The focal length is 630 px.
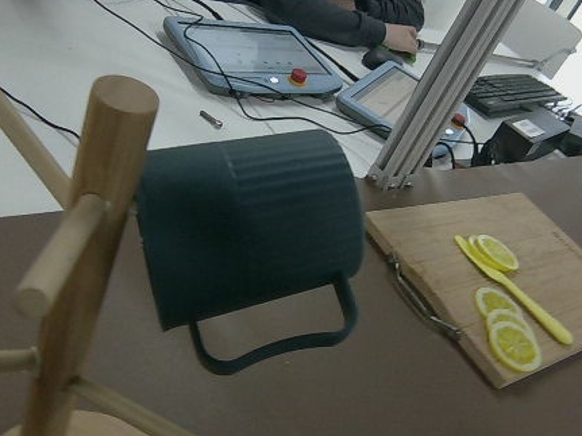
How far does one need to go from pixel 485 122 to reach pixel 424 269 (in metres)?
0.494

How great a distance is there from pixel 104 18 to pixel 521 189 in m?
0.752

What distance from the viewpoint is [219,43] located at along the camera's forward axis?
1.101 metres

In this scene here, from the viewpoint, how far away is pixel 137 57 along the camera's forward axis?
1.016 metres

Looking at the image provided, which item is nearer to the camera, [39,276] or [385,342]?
[39,276]

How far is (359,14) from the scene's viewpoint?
123.0 centimetres

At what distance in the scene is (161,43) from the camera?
3.518 ft

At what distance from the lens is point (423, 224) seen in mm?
698

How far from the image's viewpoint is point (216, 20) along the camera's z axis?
1147 mm

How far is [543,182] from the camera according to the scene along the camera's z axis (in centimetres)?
83.0

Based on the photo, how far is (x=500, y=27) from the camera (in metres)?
0.662

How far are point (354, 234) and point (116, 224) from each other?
3.10 inches

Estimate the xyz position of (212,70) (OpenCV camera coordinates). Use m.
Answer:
(-0.128, -0.242, 1.025)

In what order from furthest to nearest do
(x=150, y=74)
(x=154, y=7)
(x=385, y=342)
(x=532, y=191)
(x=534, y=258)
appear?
(x=154, y=7), (x=150, y=74), (x=532, y=191), (x=534, y=258), (x=385, y=342)

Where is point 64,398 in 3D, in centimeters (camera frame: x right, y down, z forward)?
(-9.0, 7.1, 25.7)

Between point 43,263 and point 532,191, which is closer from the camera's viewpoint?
point 43,263

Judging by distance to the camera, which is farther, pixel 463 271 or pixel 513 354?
pixel 463 271

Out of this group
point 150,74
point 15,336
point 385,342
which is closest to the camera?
point 15,336

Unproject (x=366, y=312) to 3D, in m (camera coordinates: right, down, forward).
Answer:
(0.070, 0.087, 0.580)

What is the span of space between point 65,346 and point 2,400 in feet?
0.861

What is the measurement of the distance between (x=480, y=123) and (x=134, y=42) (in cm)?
59.4

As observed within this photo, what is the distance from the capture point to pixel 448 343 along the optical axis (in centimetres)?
57.3

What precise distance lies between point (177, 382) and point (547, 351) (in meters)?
0.341
